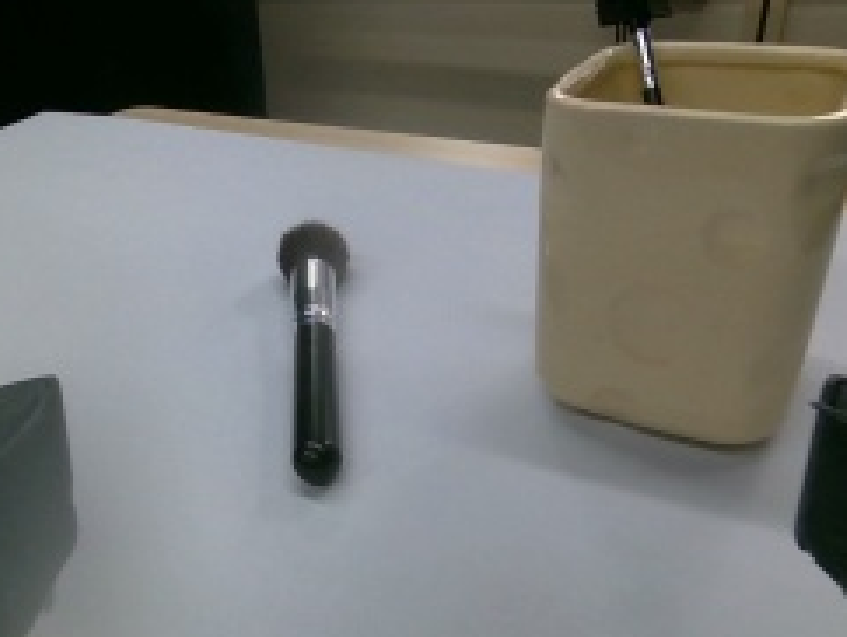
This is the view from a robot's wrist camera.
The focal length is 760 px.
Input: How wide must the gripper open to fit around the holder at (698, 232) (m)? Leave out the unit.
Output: 0.080
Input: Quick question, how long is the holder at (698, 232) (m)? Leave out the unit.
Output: 0.129
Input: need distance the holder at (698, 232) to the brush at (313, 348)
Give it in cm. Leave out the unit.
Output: 14.2
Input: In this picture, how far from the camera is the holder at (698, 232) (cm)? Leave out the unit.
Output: 20.5
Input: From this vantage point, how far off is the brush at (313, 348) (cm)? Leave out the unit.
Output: 29.0
